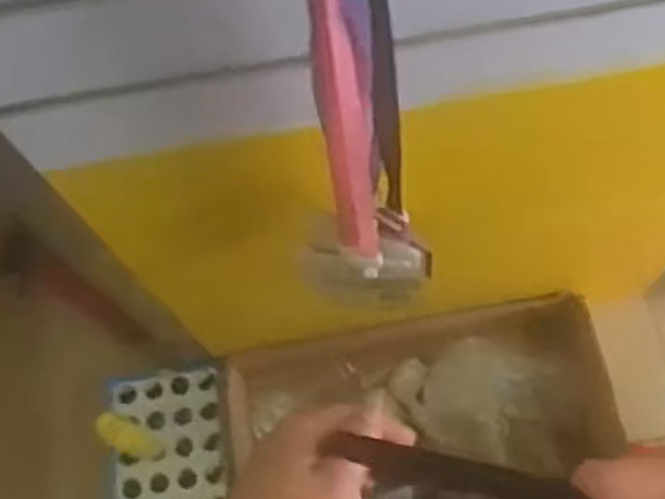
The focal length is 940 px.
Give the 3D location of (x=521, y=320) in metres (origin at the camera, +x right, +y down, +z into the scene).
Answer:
(0.262, 0.096, 1.301)

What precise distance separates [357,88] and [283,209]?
27.96 inches

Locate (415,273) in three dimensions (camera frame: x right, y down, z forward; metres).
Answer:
(0.066, 0.018, 0.743)

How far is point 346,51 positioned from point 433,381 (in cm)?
98.1

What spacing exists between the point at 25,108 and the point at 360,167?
22.6 centimetres

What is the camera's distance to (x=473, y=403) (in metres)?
1.330

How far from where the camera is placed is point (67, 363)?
1596 millimetres

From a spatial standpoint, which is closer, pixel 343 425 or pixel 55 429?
pixel 343 425

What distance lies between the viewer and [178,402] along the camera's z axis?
1341mm

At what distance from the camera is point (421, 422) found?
4.445 ft

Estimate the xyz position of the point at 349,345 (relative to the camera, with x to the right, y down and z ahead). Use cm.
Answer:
(2.6, 13.5, 136.5)

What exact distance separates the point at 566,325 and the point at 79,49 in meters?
0.872

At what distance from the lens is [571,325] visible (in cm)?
129.1

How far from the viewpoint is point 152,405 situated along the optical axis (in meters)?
1.335

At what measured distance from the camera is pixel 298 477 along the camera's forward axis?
0.469 m

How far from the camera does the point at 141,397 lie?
52.72 inches

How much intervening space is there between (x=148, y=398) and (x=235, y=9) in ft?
2.649

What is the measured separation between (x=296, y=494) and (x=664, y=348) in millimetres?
1044

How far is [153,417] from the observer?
52.33 inches
